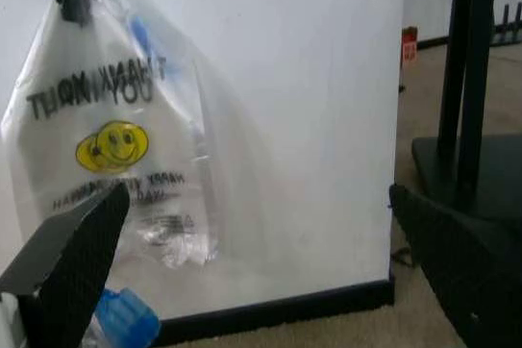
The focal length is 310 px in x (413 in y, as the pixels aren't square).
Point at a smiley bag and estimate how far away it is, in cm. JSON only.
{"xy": [105, 111], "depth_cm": 52.4}
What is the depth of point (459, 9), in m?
0.83
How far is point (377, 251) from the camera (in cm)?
63.7
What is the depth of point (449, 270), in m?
0.09
